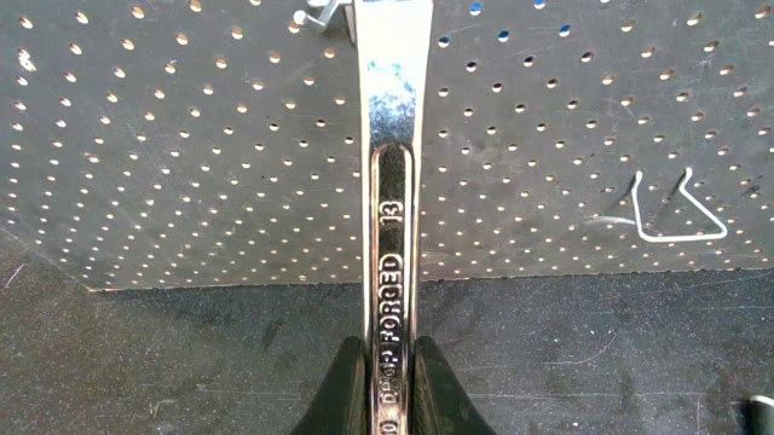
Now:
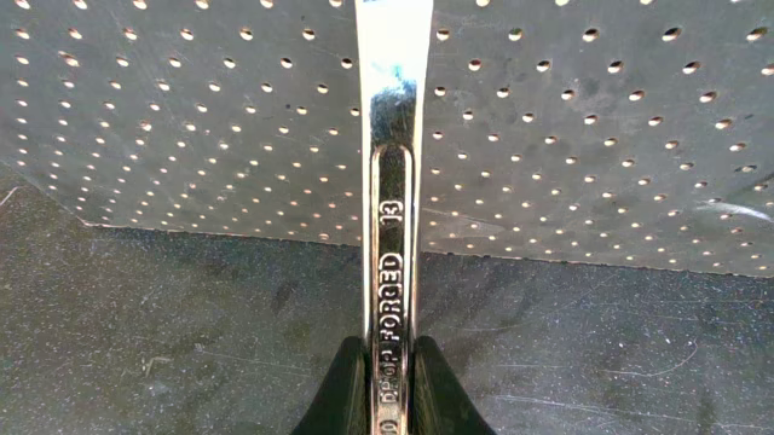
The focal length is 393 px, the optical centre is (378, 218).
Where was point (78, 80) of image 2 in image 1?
[96, 172]
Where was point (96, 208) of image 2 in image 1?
[101, 275]
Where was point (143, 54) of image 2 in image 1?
[149, 149]
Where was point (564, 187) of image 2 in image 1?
[484, 216]
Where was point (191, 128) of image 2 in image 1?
[187, 200]
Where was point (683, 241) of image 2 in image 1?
[589, 249]
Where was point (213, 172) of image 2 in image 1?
[205, 233]
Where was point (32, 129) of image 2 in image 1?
[52, 213]
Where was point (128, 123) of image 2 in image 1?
[135, 201]
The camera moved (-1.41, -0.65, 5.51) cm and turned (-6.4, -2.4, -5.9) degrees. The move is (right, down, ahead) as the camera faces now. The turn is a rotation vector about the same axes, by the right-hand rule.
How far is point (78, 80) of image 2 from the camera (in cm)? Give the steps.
In image 1: (96, 172)
Lens distortion: small
With the camera's turn undone = (96, 172) rotated by (6.4, 2.4, 5.9) degrees = (122, 101)
Disparity in x = 122 − 78 = 44 px
Pixels from centre = 122 − 378 = -256 px
Depth = (focal length × move right − pixels from centre × move ahead) / disparity = (393 × (-1.41) − (-256) × 5.51) / 44 = (-554.13 − (-1410.56)) / 44 = 856.43 / 44 = 19.5 cm
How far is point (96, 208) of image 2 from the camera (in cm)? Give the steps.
In image 1: (101, 275)
Lens distortion: small
With the camera's turn undone = (101, 275) rotated by (6.4, 2.4, 5.9) degrees = (124, 203)
Disparity in x = 124 − 96 = 28 px
Pixels from centre = 124 − 378 = -254 px
Depth = (focal length × move right − pixels from centre × move ahead) / disparity = (393 × (-1.41) − (-254) × 5.51) / 28 = (-554.13 − (-1399.54)) / 28 = 845.41 / 28 = 30.2 cm
